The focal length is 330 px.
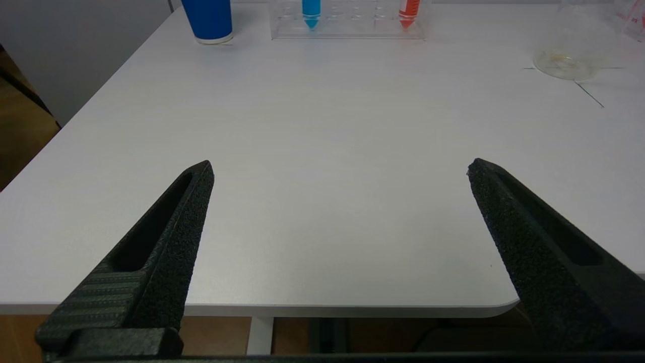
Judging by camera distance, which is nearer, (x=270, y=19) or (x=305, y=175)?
(x=305, y=175)

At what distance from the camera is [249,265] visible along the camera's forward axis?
23.4cm

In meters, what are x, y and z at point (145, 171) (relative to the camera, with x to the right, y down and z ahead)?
(-0.162, -0.007, 0.302)

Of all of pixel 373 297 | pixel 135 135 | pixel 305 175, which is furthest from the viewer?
pixel 135 135

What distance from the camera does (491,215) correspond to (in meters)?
0.10

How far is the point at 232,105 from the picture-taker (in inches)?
14.78

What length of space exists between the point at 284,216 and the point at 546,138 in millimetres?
280

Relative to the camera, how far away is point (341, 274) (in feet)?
0.75

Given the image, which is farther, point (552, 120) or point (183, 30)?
point (183, 30)

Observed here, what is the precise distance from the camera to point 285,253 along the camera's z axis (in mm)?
240

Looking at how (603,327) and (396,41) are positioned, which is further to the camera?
(396,41)

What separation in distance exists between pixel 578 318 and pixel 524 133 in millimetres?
322

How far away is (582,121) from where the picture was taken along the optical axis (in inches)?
13.81

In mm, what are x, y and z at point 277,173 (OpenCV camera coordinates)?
(-38, -5, 299)

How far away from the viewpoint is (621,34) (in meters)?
0.49

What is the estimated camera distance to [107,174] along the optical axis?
299 millimetres

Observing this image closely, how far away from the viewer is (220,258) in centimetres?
23.8

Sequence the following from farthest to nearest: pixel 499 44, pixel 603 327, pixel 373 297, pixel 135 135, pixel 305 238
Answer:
pixel 499 44 → pixel 135 135 → pixel 305 238 → pixel 373 297 → pixel 603 327

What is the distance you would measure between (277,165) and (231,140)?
62 mm

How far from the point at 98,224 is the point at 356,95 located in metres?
0.29

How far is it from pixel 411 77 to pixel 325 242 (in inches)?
10.74

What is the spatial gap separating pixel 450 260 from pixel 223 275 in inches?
6.42

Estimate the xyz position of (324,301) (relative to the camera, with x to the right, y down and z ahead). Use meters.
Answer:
(0.003, 0.081, 0.215)
